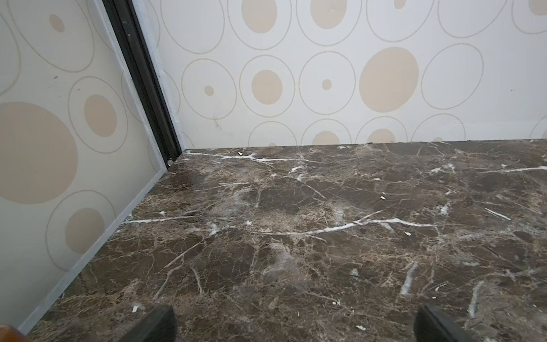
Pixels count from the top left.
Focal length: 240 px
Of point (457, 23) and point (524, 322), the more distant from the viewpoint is point (457, 23).
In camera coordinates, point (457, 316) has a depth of 18.3 cm.
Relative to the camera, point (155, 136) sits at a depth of 50.3 cm.
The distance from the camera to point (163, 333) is 8.8 cm.
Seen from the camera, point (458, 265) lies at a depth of 21.9 cm.
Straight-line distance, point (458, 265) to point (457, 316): 5.4 cm.
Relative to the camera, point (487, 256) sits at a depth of 22.4 cm.
